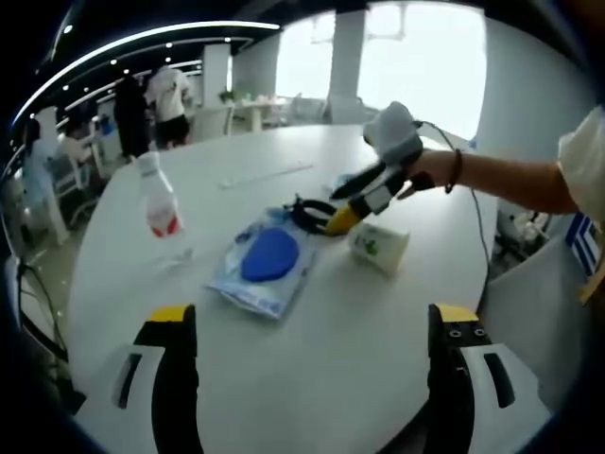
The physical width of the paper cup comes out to 2 inches.
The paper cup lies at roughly 11 inches from the camera.
